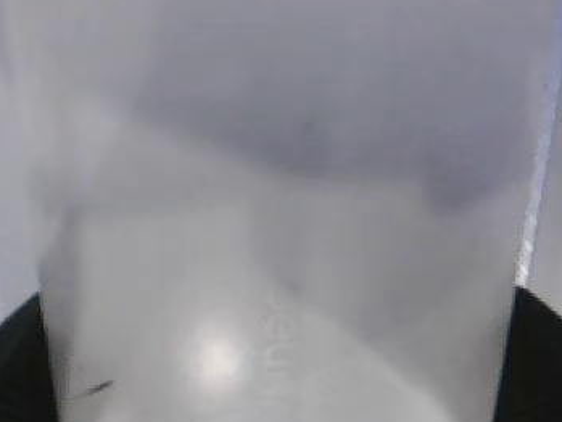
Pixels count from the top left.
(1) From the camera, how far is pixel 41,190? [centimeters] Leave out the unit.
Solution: 9.9
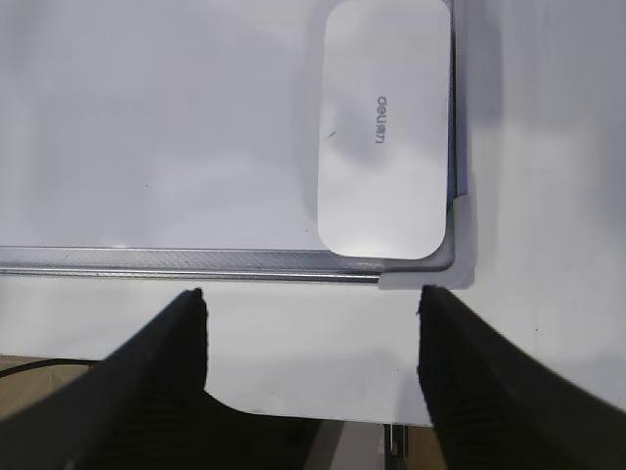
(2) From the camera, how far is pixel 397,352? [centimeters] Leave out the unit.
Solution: 26.0
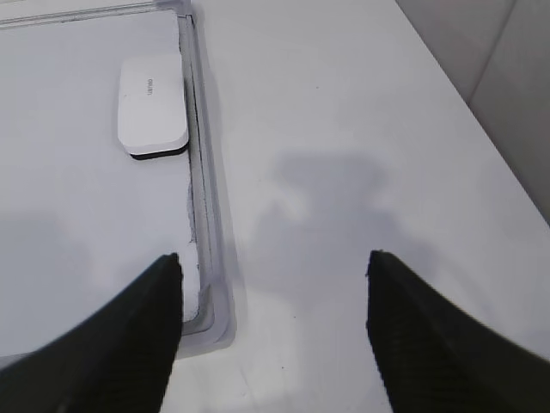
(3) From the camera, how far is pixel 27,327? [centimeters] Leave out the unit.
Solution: 30.4
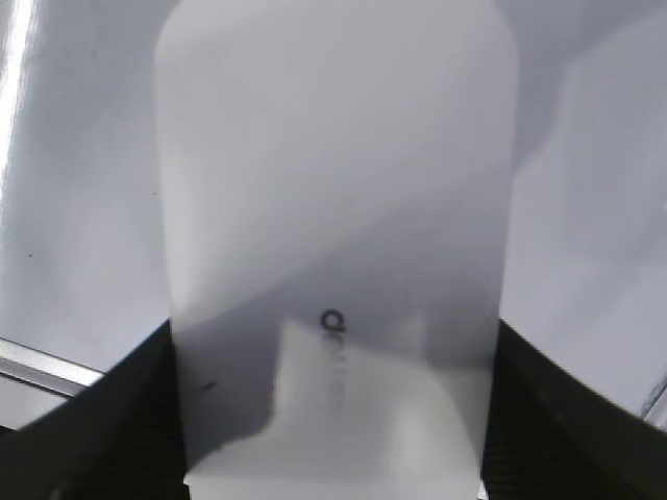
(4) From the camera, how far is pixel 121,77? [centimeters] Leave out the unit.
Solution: 19.6
